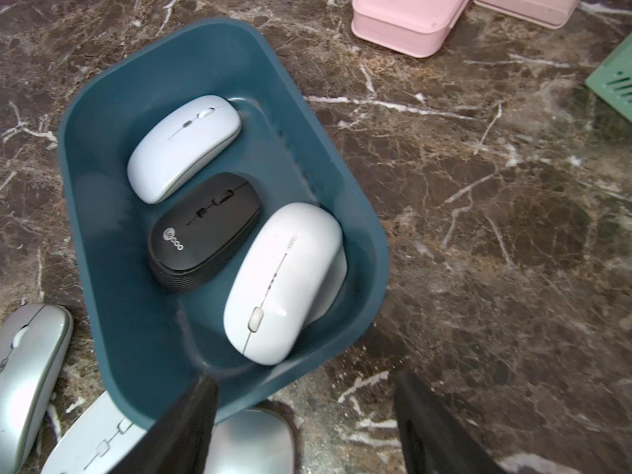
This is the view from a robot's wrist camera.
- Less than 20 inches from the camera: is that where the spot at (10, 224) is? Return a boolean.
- True
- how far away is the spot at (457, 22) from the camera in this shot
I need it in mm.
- 265 millimetres.
